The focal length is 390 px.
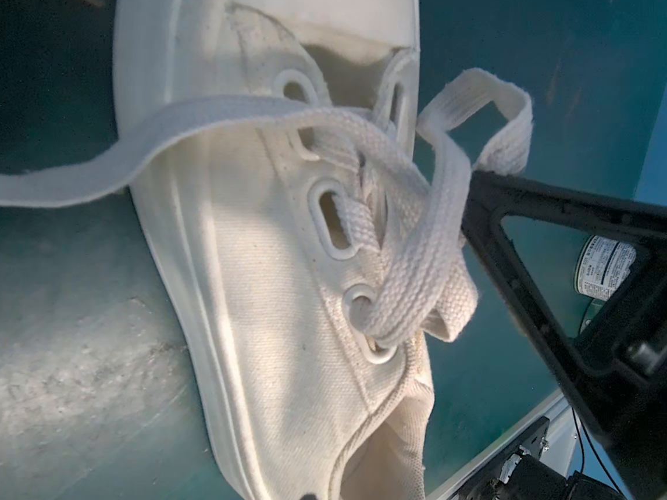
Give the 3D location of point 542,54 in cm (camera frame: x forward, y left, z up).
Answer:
(27.0, -15.4, 13.4)

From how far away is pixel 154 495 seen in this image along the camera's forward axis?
0.594 feet

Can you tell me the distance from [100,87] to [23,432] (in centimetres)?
10.8

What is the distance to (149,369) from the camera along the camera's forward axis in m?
0.17

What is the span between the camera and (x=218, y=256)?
0.12 meters

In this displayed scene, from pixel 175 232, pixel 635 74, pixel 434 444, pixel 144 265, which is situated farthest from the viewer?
pixel 635 74

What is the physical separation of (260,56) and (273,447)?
11.6 cm

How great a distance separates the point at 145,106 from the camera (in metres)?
0.12

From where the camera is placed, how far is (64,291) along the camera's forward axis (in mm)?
145

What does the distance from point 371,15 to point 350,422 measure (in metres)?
0.12

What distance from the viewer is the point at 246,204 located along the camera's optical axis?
0.398 ft

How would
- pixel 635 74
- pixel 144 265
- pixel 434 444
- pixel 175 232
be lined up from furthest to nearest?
pixel 635 74 > pixel 434 444 > pixel 144 265 > pixel 175 232

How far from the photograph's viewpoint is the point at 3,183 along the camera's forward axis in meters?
0.12

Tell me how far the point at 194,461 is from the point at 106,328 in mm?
74

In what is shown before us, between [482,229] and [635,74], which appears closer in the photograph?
[482,229]

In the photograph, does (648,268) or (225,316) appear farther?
(225,316)

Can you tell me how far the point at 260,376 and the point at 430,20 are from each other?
0.593ft

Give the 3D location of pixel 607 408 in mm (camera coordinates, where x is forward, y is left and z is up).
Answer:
(90, -73, -39)

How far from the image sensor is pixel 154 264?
0.16 metres

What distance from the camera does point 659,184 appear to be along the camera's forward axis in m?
0.48

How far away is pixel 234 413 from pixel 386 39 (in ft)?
0.43

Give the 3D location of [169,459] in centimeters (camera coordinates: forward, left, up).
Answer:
(18.1, 6.8, -8.5)

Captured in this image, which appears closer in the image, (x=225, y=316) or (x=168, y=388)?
(x=225, y=316)
